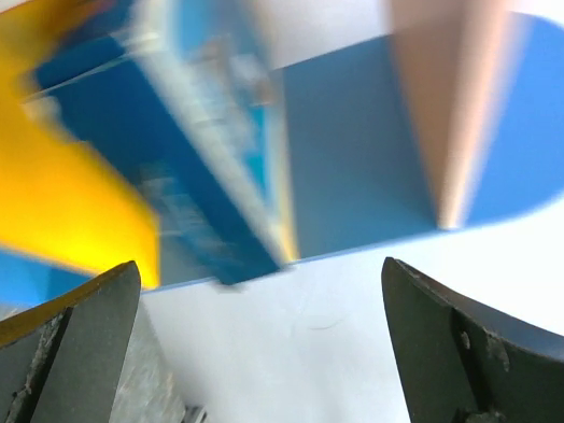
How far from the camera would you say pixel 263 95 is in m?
0.211

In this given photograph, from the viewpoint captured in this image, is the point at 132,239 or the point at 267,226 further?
the point at 132,239

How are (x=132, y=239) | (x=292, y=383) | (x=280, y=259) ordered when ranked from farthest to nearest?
(x=292, y=383)
(x=132, y=239)
(x=280, y=259)

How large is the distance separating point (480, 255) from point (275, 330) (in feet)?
0.996

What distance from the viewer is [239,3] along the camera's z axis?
0.211 m

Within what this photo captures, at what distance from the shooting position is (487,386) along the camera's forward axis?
0.081 metres

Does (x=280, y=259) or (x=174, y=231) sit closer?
(x=174, y=231)

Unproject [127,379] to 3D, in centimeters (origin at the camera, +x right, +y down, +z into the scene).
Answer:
(-19.7, 21.4, 52.4)

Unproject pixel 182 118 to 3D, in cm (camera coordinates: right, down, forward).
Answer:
(-2.6, -2.4, 10.7)

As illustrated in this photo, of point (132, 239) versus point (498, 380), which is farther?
point (132, 239)

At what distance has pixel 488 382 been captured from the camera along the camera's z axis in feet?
0.263

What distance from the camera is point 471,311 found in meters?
0.097

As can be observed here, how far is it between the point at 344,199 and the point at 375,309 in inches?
11.39

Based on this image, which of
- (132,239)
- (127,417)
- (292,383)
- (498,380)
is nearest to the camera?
(498,380)

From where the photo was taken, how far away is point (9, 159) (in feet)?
0.824

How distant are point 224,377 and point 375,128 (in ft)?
1.572

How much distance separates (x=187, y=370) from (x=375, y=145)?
490mm

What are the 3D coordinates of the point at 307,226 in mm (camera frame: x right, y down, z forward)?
(21, 13, 361)

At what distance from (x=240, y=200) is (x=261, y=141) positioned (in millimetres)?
61

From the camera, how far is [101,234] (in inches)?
12.64

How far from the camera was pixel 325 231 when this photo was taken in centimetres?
35.5

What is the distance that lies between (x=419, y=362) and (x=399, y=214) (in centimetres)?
23.5

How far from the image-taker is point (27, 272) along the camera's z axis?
39.8 centimetres
